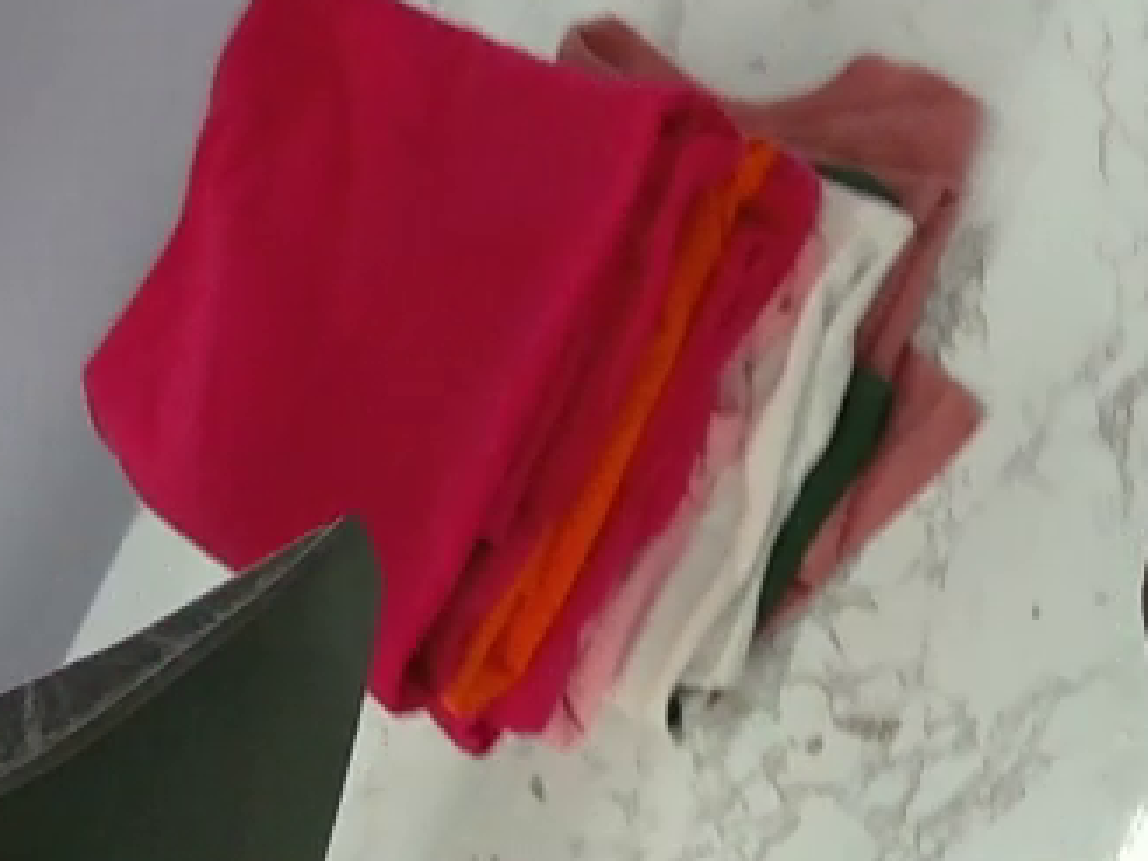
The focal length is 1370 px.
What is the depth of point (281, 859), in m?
0.122
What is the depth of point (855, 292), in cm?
47.7
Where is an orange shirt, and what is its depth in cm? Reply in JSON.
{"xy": [519, 621], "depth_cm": 45.5}
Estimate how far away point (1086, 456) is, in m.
0.459
